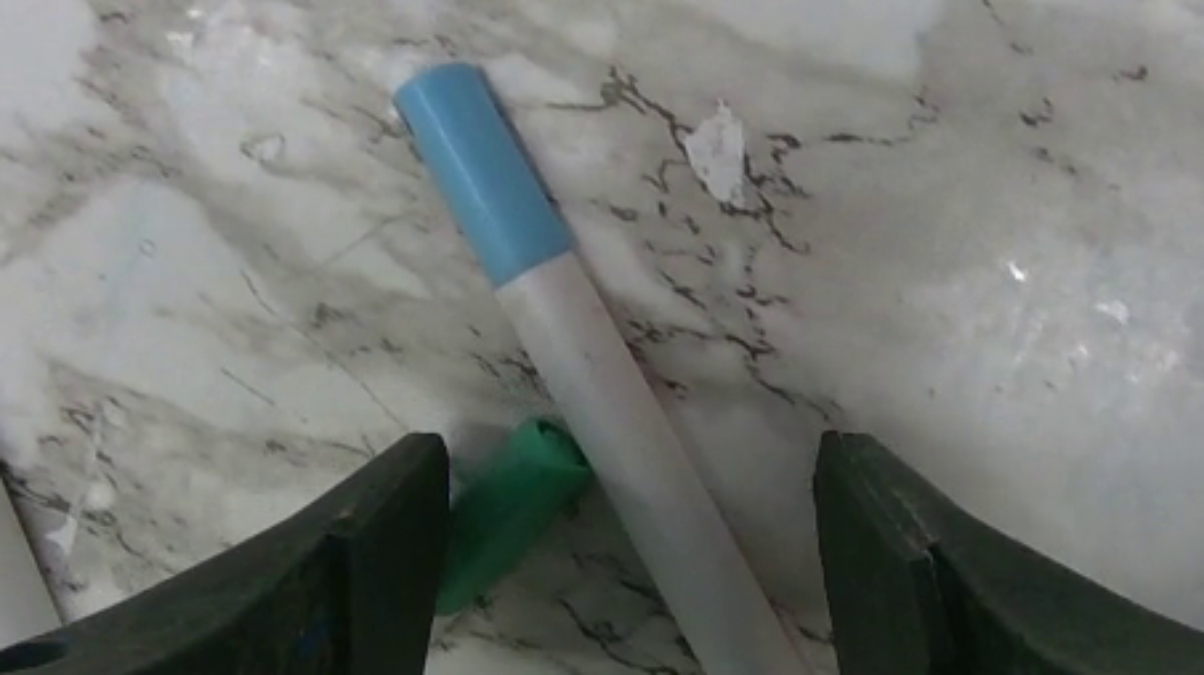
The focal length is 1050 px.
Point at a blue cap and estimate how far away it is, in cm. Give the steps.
Pixel: (471, 152)
Edges: (428, 73), (534, 266)
Apparent size = √((534 − 428)² + (266 − 73)²) = 220 px
Real size ≈ 3.0 cm
Depth = focal length × real size ÷ apparent size = 1050 × 3.0 ÷ 220 = 14.3 cm
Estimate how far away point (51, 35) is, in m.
0.152
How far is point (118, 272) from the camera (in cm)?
15.7
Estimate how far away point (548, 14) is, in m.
0.146
